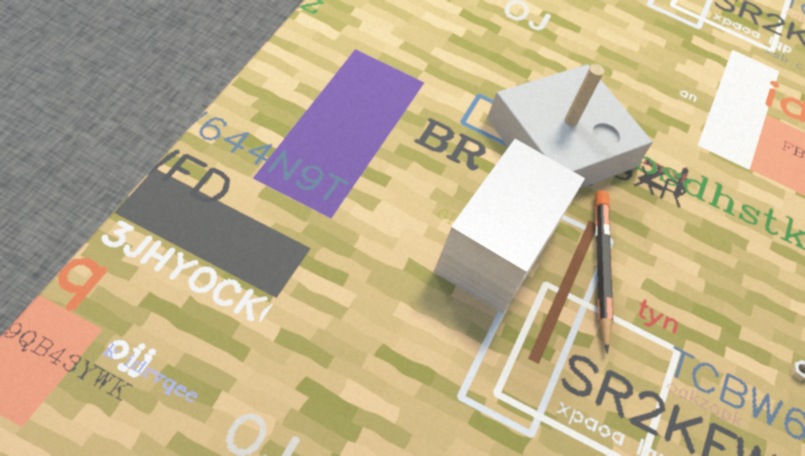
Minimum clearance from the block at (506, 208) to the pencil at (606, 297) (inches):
0.9
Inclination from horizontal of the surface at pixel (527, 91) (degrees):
0
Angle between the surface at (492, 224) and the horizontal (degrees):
0
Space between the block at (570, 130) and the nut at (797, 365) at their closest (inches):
6.1
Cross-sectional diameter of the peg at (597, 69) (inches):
0.3
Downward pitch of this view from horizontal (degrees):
54
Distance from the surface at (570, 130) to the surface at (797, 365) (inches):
7.4
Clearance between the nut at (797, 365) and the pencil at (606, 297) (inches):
4.2
